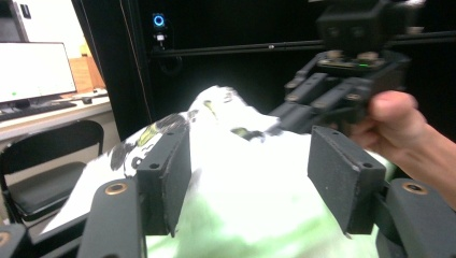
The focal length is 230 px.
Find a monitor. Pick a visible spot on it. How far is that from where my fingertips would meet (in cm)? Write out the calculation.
Where the fingertips would meet: pixel (249, 142), depth ~ 11.2 cm
Monitor: pixel (36, 69), depth ~ 147.3 cm
Ahead = object depth - fingertip depth = 147.3 - 11.2 = 136.1 cm
Right of the fingertips ~ -123.4 cm
Down from the fingertips ~ -38.5 cm
Distance = sqrt(ahead**2 + right**2 + down**2) = sqrt(136.1**2 + (-123.4)**2 + (-38.5)**2) = 187.7 cm
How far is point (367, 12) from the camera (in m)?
0.171
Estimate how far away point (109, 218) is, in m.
0.057
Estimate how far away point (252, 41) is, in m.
1.231
